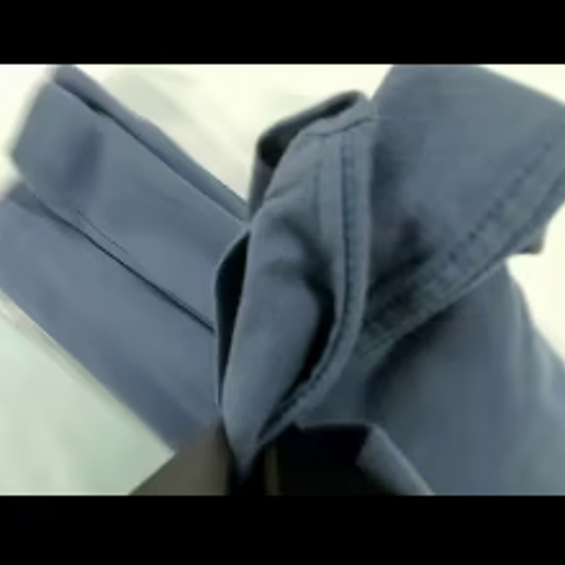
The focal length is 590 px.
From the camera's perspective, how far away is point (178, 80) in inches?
12.82

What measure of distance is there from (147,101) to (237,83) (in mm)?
52

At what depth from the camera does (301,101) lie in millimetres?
311

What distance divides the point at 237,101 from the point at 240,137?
20 millimetres

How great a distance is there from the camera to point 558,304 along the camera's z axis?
28.0 centimetres

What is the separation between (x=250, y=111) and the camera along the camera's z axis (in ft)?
1.038

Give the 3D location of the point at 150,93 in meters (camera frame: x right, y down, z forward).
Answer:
(-0.073, -0.105, 0.328)

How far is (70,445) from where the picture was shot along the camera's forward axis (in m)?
0.325

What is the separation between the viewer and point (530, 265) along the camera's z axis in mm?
284

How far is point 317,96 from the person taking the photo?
0.309 m

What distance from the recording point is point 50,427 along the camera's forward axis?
329 millimetres

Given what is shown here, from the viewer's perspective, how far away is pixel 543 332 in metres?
0.281

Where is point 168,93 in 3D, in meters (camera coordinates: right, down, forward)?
(-0.063, -0.104, 0.326)

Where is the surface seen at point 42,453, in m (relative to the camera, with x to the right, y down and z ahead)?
(-0.139, 0.099, 0.329)
